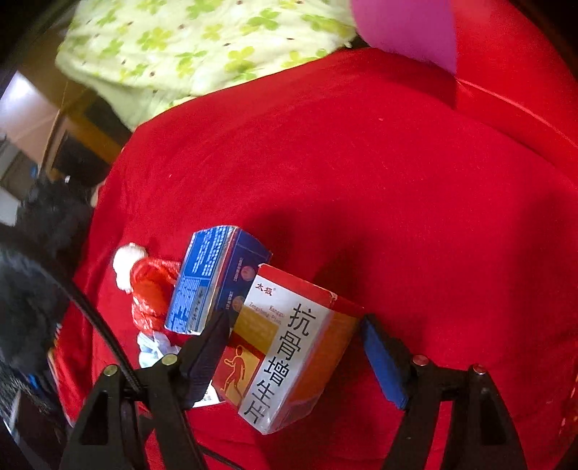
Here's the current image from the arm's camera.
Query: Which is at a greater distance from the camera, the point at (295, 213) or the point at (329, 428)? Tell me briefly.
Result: the point at (295, 213)
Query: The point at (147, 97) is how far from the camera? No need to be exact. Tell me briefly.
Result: I'd say 541 millimeters.
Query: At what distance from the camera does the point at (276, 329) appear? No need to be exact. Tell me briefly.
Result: It's 103 millimeters away.
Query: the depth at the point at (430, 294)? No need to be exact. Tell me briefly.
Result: Roughly 119 millimeters.
